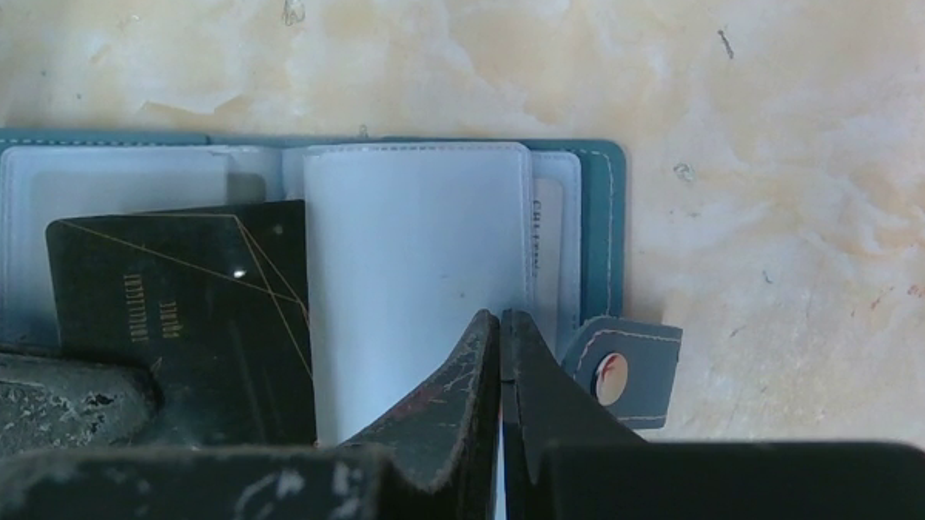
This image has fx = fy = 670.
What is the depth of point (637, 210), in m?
0.157
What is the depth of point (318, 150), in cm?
15.8
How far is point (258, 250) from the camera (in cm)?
14.8
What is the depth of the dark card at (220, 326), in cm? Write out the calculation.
True span ≈ 5.2 cm
Edges: (61, 335), (307, 322)
Span in pixels = √((307 − 61)² + (335 − 322)²) = 246 px
Depth = focal length × true span ÷ span in pixels = 670 × 5.2 ÷ 246 = 14.2 cm
